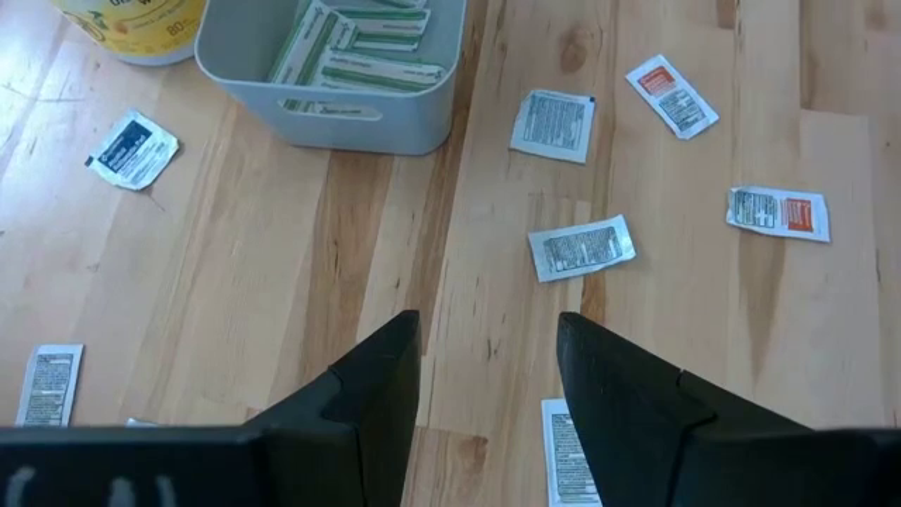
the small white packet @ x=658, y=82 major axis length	6.3cm
